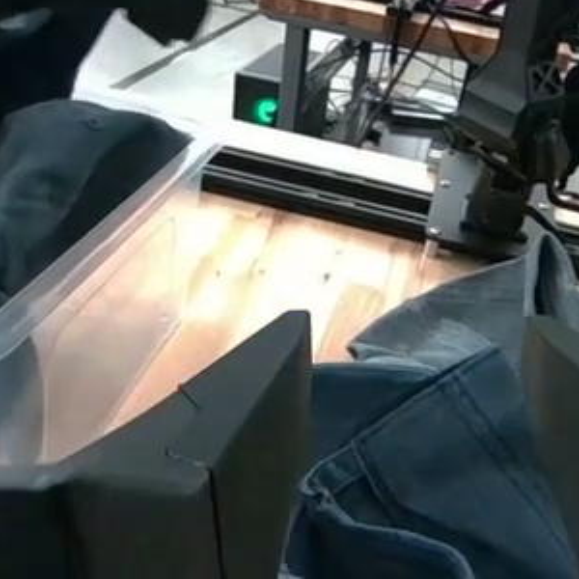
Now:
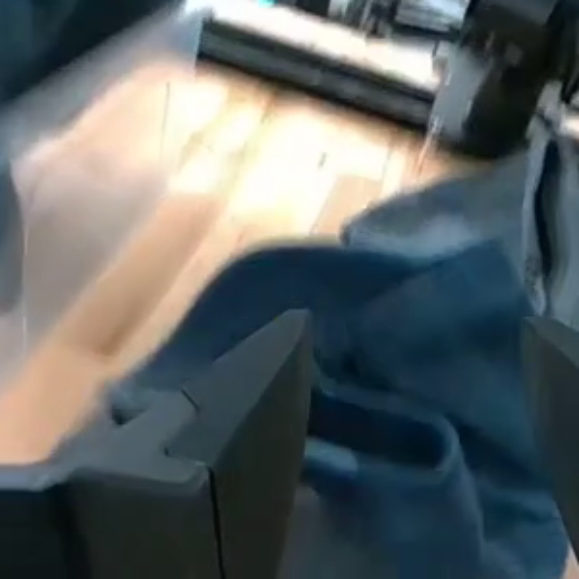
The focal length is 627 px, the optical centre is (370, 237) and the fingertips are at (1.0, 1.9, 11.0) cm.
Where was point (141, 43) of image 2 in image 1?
[148, 201]
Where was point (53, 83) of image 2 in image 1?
[69, 255]
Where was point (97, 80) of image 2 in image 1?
[109, 242]
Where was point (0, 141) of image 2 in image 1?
[22, 314]
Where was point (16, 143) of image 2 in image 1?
[37, 312]
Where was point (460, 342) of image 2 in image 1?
[472, 454]
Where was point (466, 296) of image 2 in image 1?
[473, 407]
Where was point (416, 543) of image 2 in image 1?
out of view
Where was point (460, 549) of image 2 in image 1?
out of view
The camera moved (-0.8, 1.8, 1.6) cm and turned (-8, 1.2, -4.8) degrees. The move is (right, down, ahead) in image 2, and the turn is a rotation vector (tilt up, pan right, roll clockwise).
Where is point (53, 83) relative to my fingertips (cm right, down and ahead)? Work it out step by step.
Match in image 1: (69, 255)
Lens distortion: small
Corrected for the turn = (69, 255) rotated by (8, -1.2, 4.8) degrees = (53, 141)
Parallax in y = 141 - 83 = 58 px
Pixels from centre = 141 - 237 = -96 px
Depth = (focal length * move down - pixels from centre * move ahead) / parallax = (627 * 1.8 - (-96) * 1.6) / 58 = (1128.6 - (-153.6)) / 58 = 1282.2 / 58 = 22.1 cm
Right of the camera = (x - centre x) * depth / focal length = (53 - 370) * 22.1 / 627 = -11.2 cm
Down from the camera = (y - centre y) * depth / focal length = (83 - 237) * 22.1 / 627 = -5.4 cm
Offset = (right, down, depth) - fingertips = (-11.2, -5.4, 22.1) - (1.0, 1.9, 11.0) = (-12.2, -7.3, 11.1) cm
Would closing now pinch that exact spot? no
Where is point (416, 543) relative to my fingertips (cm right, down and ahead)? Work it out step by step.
Match in image 1: out of view, so can't triangulate
Depth by eye ~ 21.5 cm
Right of the camera = (x - centre x) * depth / focal length = (416 - 370) * 21.5 / 627 = 1.6 cm
Down from the camera = (y - centre y) * depth / focal length = (543 - 237) * 21.5 / 627 = 10.5 cm
Offset = (right, down, depth) - fingertips = (1.6, 10.5, 21.5) - (1.0, 1.9, 11.0) = (0.6, 8.6, 10.5) cm
Would closing now pinch that exact spot? no
